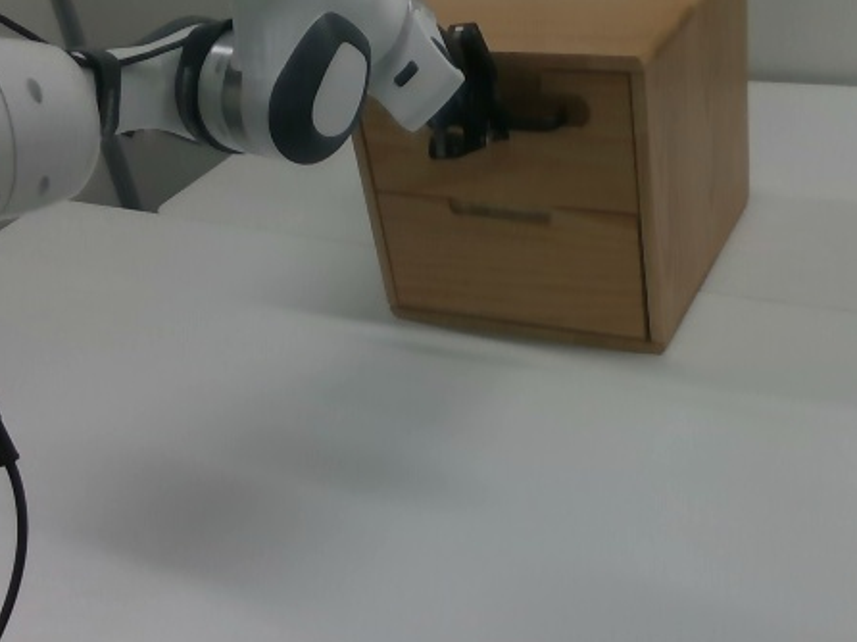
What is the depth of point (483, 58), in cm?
108.7
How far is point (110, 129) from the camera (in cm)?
86.3
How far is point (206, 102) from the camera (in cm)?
88.2
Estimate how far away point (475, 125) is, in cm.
109.7
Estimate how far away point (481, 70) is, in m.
1.10
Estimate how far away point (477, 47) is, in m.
1.08
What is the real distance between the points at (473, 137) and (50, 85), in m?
0.46
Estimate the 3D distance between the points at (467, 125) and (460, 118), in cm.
4.2
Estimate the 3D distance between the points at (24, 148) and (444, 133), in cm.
44.5
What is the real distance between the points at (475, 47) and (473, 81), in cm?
3.7
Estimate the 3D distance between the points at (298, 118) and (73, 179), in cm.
19.1
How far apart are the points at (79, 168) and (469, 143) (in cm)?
43.1
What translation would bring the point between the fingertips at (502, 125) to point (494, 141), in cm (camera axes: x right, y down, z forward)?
-0.7, 1.9, -2.2
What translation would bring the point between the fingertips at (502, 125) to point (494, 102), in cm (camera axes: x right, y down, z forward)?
-0.7, -1.6, -3.2
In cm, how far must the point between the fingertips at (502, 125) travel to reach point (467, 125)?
5.4
